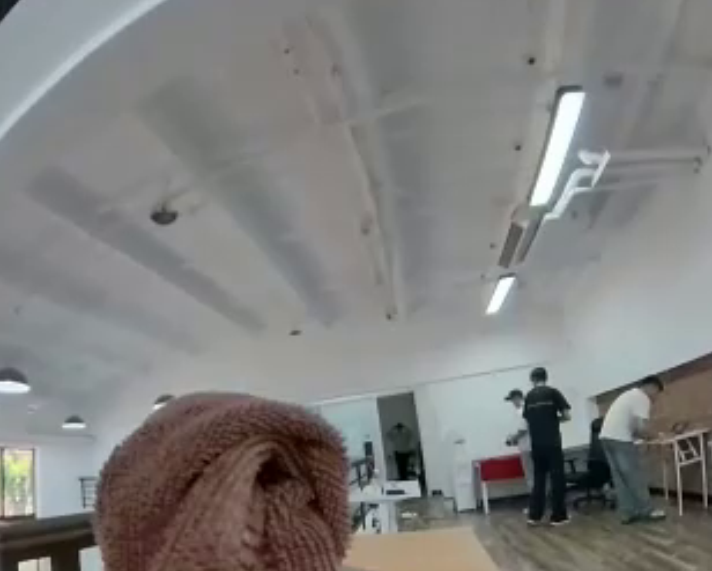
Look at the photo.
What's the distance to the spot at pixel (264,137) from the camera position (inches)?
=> 115.5 in
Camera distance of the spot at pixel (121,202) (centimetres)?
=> 312.8 cm
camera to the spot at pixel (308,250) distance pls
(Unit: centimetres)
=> 463.7 cm
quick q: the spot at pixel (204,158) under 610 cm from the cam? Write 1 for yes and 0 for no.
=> 1
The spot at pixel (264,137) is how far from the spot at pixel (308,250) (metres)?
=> 1.895 m
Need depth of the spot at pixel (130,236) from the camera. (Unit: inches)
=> 142.7 in
